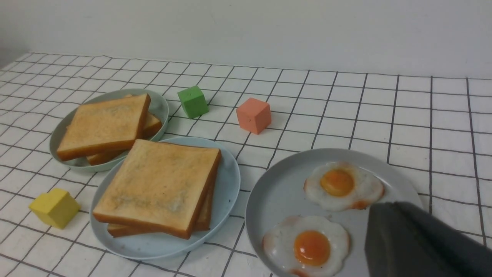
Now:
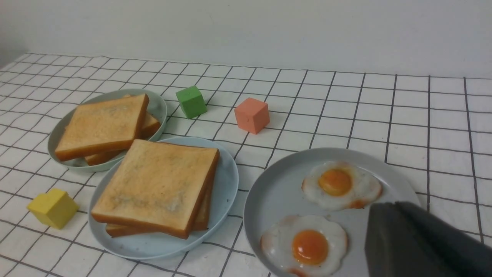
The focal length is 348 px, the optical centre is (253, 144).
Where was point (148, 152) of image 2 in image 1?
[149, 152]
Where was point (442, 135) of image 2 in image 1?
[445, 136]
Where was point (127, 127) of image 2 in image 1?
[128, 127]
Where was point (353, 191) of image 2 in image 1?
[355, 192]
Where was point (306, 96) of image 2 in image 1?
[308, 97]
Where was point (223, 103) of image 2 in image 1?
[224, 103]
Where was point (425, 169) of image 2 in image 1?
[427, 170]
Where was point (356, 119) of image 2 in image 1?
[358, 120]
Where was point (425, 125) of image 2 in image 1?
[427, 126]
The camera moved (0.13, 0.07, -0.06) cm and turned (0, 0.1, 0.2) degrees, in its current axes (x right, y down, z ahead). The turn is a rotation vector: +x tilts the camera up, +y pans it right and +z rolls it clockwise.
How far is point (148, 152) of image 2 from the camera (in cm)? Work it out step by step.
In image 1: (149, 152)
Lens distortion: small
With the camera's turn undone = (149, 152) rotated by (0, -0.1, -0.2) degrees = (148, 152)
Parallax in x = 148 - 148 = 0 px, too small to triangulate
Depth: about 44.2 cm
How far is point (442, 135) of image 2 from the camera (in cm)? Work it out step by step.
In image 1: (445, 136)
Lens distortion: small
With the camera's turn undone = (445, 136) rotated by (0, -0.1, -0.2) degrees = (444, 135)
Parallax in x = 444 - 442 = 2 px, too small to triangulate
Depth: about 45.4 cm
